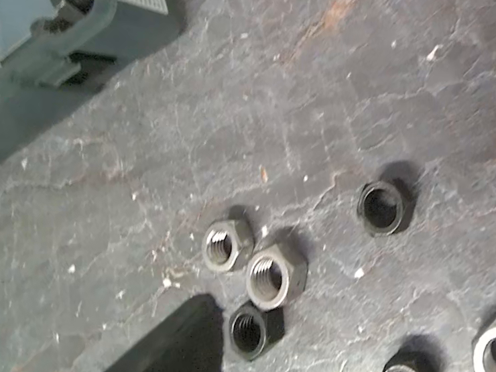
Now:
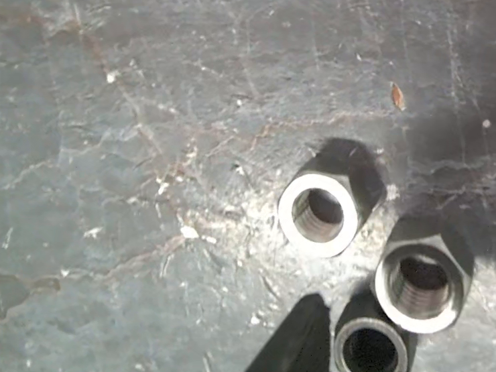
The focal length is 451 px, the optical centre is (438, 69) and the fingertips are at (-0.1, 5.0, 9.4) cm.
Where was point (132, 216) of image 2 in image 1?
[139, 279]
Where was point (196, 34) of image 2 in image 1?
[172, 162]
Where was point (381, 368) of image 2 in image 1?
[255, 343]
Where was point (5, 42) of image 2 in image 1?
[89, 189]
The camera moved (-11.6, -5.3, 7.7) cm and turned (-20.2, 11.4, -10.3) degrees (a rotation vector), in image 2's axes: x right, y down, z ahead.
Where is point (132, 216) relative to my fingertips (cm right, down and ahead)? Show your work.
Match in image 1: (139, 279)
Lens distortion: small
Corrected for the turn = (139, 279) rotated by (20.2, -11.4, 10.3) degrees = (-1, 59)
Shift in y = 59 - 216 = -157 px
Pixels from centre = 59 - 69 = -10 px
Depth = (focal length · move down - pixels from centre · move ahead) / shift = (451 · (-5.3) - (-10) · 7.7) / (-157) = (-2390.3 - (-77)) / (-157) = -2313.3 / (-157) = 14.7 cm
Right of the camera ≈ -10.0 cm
Down from the camera ≈ 4.5 cm
From the fingertips = (right, down, depth) - fingertips = (-10.0, 4.5, 14.7) - (-0.1, 5.0, 9.4) = (-9.9, -0.5, 5.3) cm
Between the fingers? no
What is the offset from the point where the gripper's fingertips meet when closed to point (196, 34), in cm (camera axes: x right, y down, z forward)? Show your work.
Match in image 1: (172, 162)
Lens distortion: small
Corrected for the turn = (172, 162) rotated by (20.2, -11.4, 10.3) degrees = (30, -63)
Shift in x = 30 - 196 = -166 px
Pixels from centre = 30 - 438 = -408 px
Depth = (focal length · move right - pixels from centre · move ahead) / shift = (451 · (-11.6) - (-408) · 7.7) / (-166) = (-5231.6 - (-3141.6)) / (-166) = -2090 / (-166) = 12.6 cm
Right of the camera = (x - centre x) · depth / focal length = (196 - 438) · 12.6 / 451 = -6.8 cm
Down from the camera = (y - centre y) · depth / focal length = (34 - 69) · 12.6 / 451 = -1.0 cm
From the fingertips = (right, down, depth) - fingertips = (-6.8, -1.0, 12.6) - (-0.1, 5.0, 9.4) = (-6.7, -6.0, 3.2) cm
Between the fingers? no
